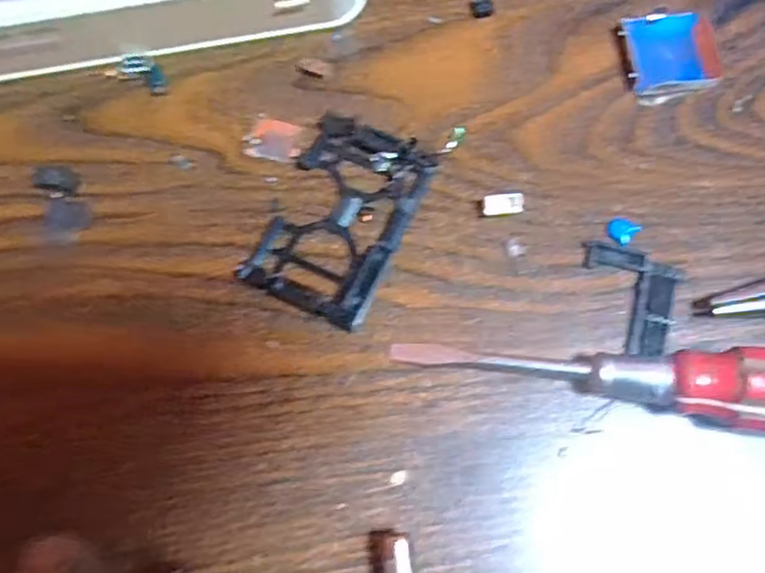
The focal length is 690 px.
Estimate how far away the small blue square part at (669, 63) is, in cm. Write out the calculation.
Opposite edges: (627, 63), (715, 41)
Physical span ≈ 3.0 cm
Span in pixels = sqrt((715 - 627)^2 + (63 - 41)^2) = 91 px
Depth = focal length * physical span / span in pixels = 690 * 3.0 / 91 = 22.7 cm
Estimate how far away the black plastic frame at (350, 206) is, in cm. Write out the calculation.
Opposite edges: (380, 130), (294, 306)
Physical span ≈ 6.1 cm
Span in pixels = sqrt((380 - 294)^2 + (306 - 130)^2) = 196 px
Depth = focal length * physical span / span in pixels = 690 * 6.1 / 196 = 21.5 cm
